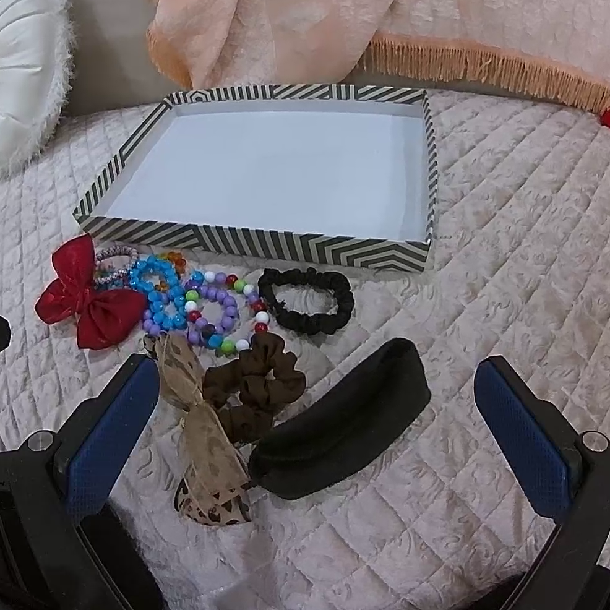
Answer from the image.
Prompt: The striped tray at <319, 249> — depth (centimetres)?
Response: approximately 27.9 cm

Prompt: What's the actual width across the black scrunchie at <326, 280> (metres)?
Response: approximately 0.061 m

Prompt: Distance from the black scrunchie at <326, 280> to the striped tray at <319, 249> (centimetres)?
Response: approximately 2.3 cm

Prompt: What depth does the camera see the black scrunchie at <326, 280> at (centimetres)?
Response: approximately 27.7 cm

